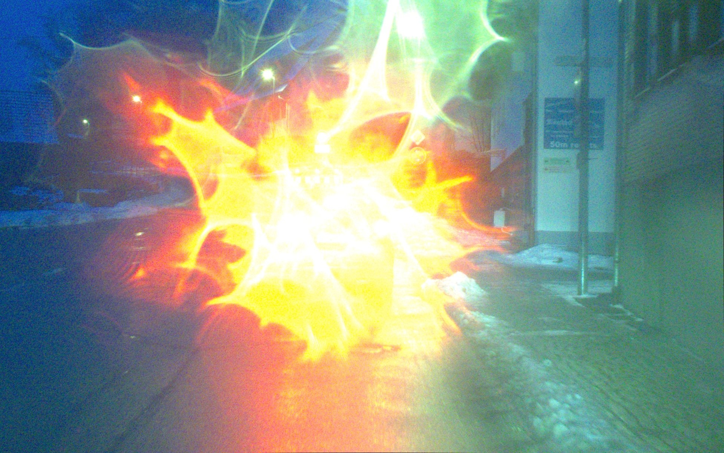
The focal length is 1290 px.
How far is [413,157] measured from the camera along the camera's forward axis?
147 ft

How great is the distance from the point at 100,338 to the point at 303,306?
13.4ft

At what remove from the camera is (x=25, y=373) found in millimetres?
11024

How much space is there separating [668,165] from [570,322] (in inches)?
89.4

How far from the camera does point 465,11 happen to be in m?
52.3

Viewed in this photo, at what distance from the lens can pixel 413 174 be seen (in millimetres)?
44692

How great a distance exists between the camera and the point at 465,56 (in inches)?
2045

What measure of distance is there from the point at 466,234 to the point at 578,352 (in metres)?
20.3

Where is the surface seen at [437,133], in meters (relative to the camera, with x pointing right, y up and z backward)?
(2.69, 3.04, -44.57)

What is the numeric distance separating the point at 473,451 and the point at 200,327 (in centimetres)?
725

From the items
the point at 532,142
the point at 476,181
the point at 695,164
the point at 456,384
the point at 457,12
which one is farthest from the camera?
the point at 457,12

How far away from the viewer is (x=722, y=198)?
1078 centimetres

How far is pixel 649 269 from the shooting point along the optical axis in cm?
1463

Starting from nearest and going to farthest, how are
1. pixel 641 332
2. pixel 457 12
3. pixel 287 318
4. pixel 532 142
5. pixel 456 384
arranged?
pixel 456 384, pixel 641 332, pixel 287 318, pixel 532 142, pixel 457 12

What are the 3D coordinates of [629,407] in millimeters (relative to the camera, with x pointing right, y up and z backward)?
(1840, -1254, -8796)

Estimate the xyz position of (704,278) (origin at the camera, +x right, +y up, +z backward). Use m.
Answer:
(3.06, -0.50, -11.48)

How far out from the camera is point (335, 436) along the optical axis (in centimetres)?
846

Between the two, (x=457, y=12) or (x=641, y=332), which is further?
(x=457, y=12)

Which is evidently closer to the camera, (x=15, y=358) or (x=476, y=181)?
(x=15, y=358)

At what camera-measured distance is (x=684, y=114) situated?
12.7m

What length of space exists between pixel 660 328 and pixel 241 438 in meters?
7.01

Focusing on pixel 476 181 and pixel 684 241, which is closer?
pixel 684 241

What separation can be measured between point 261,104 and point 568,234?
29.9 m
